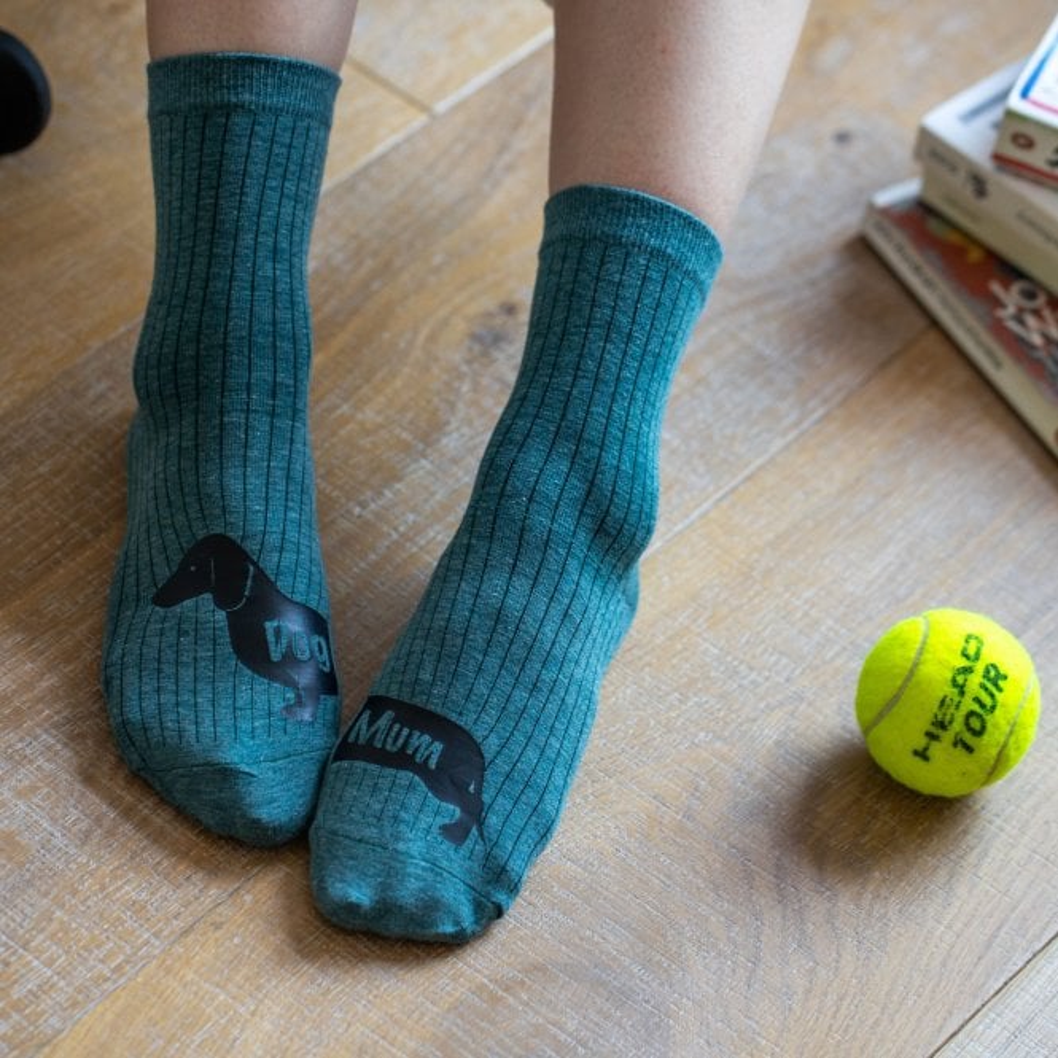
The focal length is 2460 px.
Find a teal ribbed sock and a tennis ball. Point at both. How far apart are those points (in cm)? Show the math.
Teal ribbed sock: at (225, 462), depth ≈ 93.4 cm
Tennis ball: at (947, 702), depth ≈ 89.4 cm
Offset across the image ≈ 28.2 cm
Depth offset = 93.4 - 89.4 = 4.0 cm
Total distance = √(offset across the image² + depth offset²) = √(28.2² + 4.0²) = 28.5 cm
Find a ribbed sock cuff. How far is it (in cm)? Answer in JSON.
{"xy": [242, 85], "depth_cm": 92.8}
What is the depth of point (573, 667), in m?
0.913
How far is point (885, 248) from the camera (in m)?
1.148
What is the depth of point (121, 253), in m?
1.103
